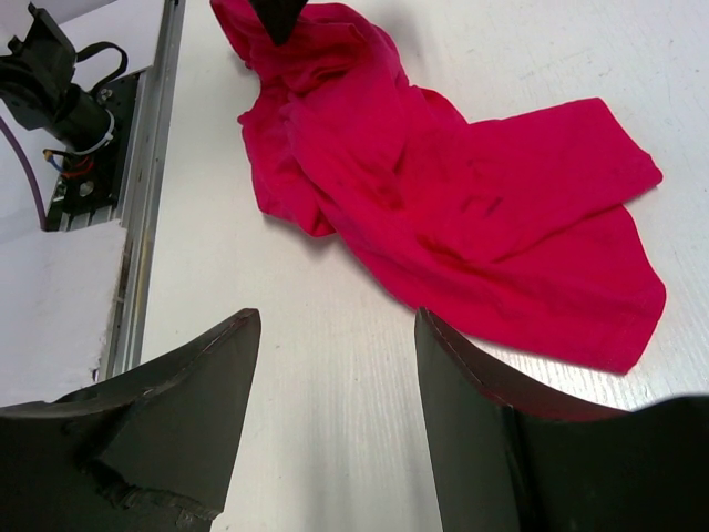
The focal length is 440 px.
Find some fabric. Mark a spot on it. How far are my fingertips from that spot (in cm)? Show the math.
Where the fingertips would meet: pixel (336, 321), depth ≈ 14.9 cm
Fabric: pixel (493, 224), depth ≈ 33.1 cm
Ahead = object depth − fingertip depth = 33.1 − 14.9 = 18.2 cm
Right of the fingertips ≈ 11.2 cm
Down from the fingertips ≈ -5.3 cm
Total distance = √(ahead² + right² + down²) = √(18.2² + 11.2² + (-5.3)²) = 22.0 cm
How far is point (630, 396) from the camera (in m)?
0.265
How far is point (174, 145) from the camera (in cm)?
49.1
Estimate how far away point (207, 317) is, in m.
0.382
